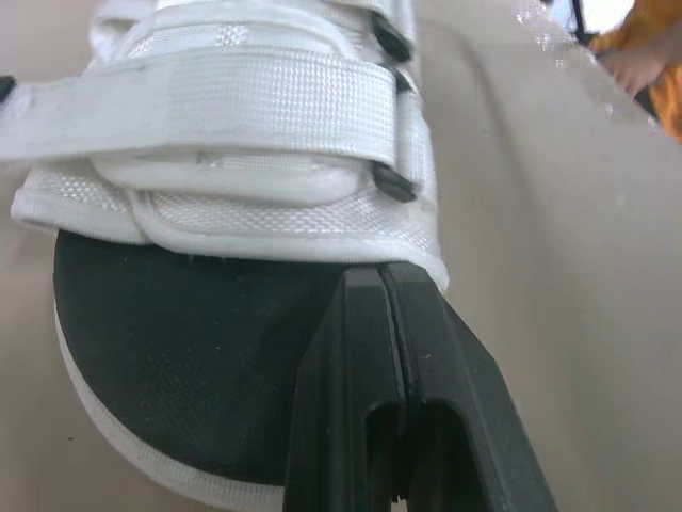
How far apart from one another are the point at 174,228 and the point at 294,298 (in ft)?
0.095

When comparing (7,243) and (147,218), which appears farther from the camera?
(7,243)

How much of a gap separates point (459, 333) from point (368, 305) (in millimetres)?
15

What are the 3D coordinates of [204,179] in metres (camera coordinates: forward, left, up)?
(0.085, 0.028, 0.015)

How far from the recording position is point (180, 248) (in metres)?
0.088

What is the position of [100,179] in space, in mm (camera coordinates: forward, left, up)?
(94, 55, 16)

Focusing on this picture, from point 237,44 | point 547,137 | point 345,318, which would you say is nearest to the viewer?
point 345,318

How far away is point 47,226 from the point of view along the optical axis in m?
0.097

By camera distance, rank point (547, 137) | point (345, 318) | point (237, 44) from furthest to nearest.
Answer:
point (547, 137) → point (237, 44) → point (345, 318)

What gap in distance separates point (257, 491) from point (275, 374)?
0.068 feet

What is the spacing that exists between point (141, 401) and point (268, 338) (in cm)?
2.8

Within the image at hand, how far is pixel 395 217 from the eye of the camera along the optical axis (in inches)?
3.60

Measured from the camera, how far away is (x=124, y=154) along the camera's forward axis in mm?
87

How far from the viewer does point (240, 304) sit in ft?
0.293

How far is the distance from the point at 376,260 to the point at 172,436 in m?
0.053

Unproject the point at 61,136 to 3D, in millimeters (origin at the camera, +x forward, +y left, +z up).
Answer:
(89, 60, 25)

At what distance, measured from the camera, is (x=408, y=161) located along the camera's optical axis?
0.095 m

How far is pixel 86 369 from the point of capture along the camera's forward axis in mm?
87

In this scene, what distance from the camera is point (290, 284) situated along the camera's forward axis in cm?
9.1

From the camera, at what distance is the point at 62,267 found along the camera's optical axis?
10.1 cm

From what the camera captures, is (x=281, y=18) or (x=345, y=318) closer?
(x=345, y=318)

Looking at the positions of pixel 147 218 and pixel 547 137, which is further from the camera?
pixel 547 137

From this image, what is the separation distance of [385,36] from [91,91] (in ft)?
0.248
